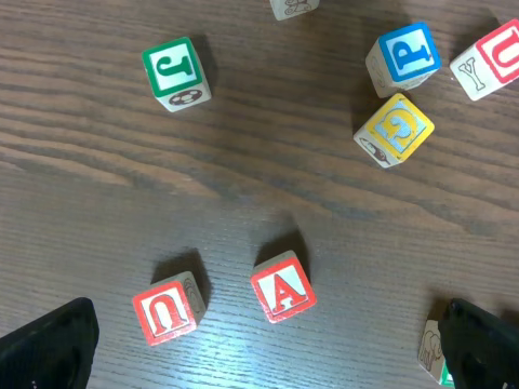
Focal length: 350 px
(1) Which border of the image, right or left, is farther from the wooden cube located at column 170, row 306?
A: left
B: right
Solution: B: right
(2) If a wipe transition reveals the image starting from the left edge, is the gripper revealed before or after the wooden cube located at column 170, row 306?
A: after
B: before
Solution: A: after
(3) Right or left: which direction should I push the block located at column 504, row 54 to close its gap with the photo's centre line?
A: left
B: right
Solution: A: left
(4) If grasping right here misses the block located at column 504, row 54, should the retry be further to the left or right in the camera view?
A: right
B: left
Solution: A: right
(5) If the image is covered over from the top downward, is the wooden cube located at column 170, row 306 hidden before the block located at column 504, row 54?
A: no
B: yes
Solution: A: no
